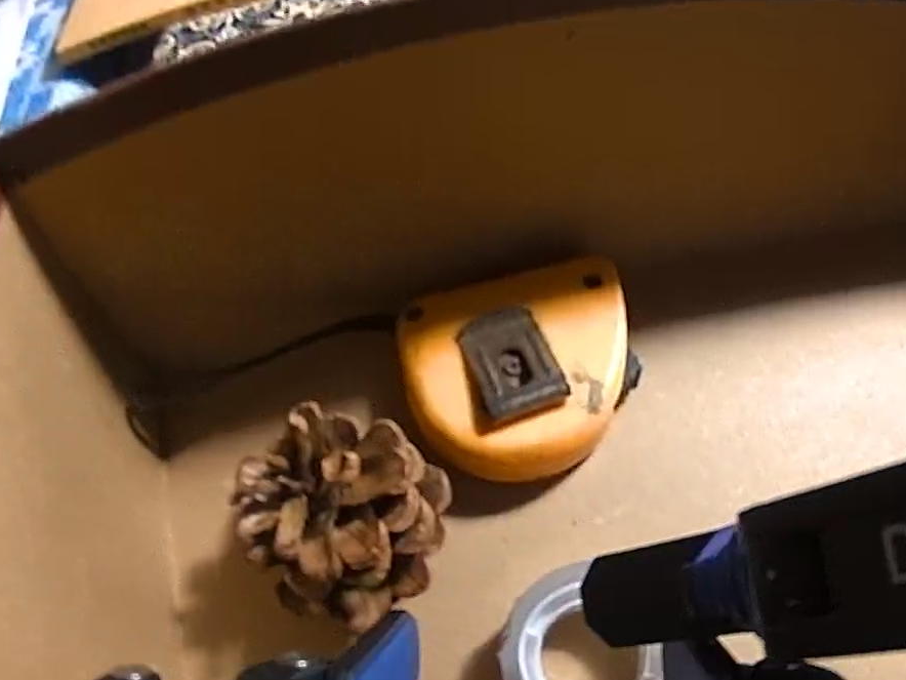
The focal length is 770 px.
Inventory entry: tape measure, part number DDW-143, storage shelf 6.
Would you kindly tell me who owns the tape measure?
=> I'm sorry, but I can't tell who owns it from the photo.
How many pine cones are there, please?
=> One pine cone.
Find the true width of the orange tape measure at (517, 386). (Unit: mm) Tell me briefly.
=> 59 mm, roughly.
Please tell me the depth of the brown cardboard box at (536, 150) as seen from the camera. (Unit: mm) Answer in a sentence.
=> It's about 174 mm away.
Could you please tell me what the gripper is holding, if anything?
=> The gripper doesn't appear to be holding anything.
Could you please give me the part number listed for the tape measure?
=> The part number listed is DDW-143.
